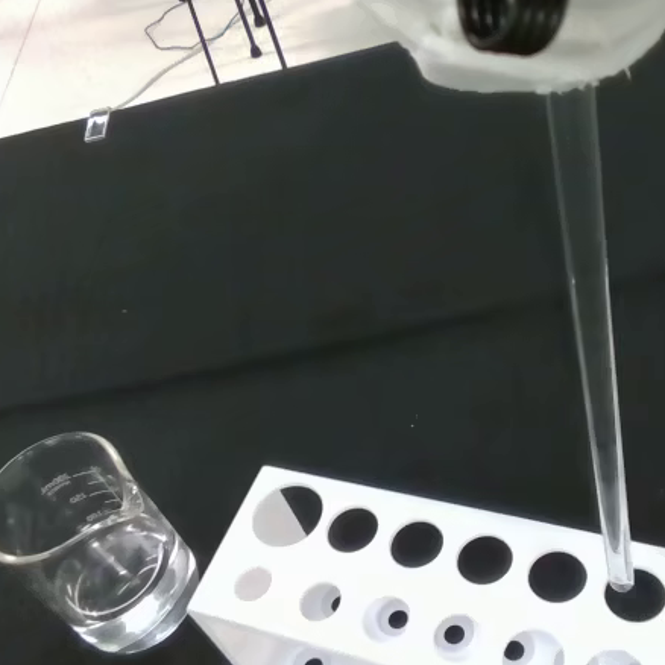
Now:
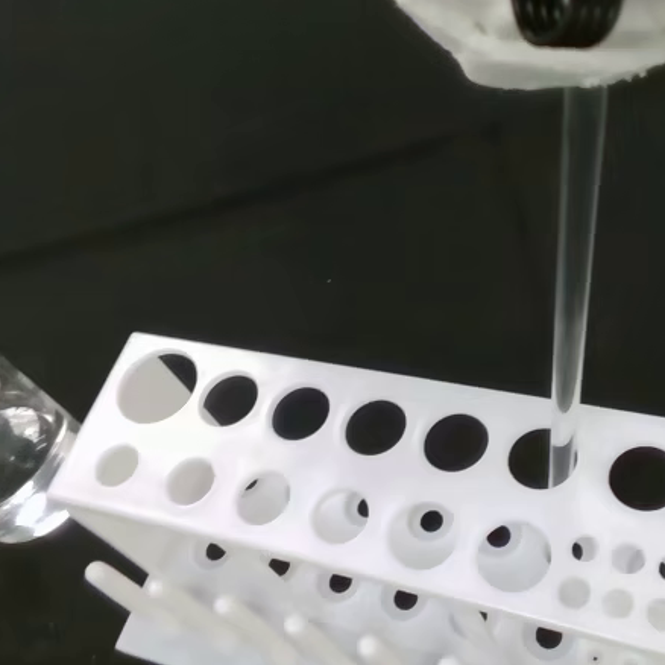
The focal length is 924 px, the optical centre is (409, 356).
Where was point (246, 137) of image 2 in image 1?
[334, 293]
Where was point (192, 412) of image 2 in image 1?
[320, 538]
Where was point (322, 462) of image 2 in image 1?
[439, 588]
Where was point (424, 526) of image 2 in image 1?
[504, 654]
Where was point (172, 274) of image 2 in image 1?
[267, 411]
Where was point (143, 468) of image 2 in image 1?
[275, 586]
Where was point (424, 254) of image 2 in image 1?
[497, 405]
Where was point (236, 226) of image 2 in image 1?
[325, 372]
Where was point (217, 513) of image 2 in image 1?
[345, 630]
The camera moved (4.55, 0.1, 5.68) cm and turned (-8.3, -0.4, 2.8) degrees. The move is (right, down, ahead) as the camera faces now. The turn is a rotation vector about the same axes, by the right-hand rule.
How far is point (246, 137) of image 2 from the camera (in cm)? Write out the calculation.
In image 1: (334, 293)
Lens distortion: small
Without the rotation = (334, 293) rotated by (8.3, 0.4, -2.8) degrees = (333, 160)
Shift in x = 333 - 246 = 87 px
Pixels from centre = 333 - 409 = -76 px
Depth = (focal length * move right - pixels from centre * move ahead) / shift = (924 * 4.55 - (-76) * 5.68) / 87 = (4204.2 - (-431.68)) / 87 = 4635.88 / 87 = 53.3 cm
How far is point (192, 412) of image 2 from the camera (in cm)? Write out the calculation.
In image 1: (320, 538)
Lens distortion: small
Without the rotation = (320, 538) rotated by (8.3, 0.4, -2.8) degrees = (334, 406)
Shift in x = 334 - 192 = 142 px
Pixels from centre = 334 - 409 = -75 px
Depth = (focal length * move right - pixels from centre * move ahead) / shift = (924 * 4.55 - (-75) * 5.68) / 142 = (4204.2 - (-426)) / 142 = 4630.2 / 142 = 32.6 cm
